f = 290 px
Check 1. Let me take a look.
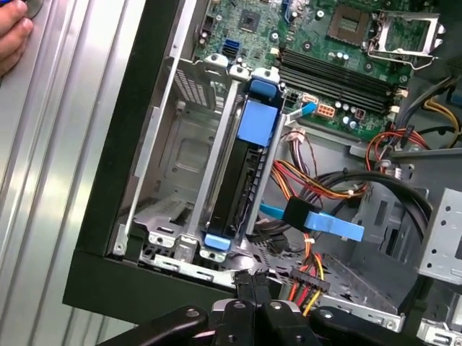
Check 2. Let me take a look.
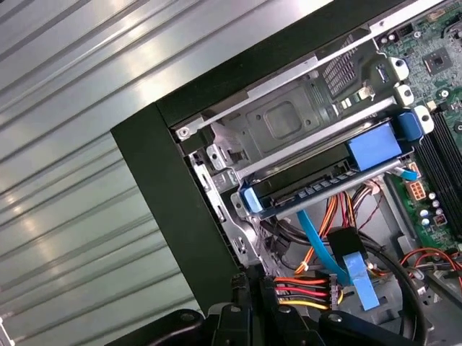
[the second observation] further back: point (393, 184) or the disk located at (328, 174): Point (393, 184).
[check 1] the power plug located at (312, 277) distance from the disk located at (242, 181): 7.6 cm.
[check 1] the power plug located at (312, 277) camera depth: 17.9 cm.
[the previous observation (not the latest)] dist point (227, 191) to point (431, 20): 30.6 cm.
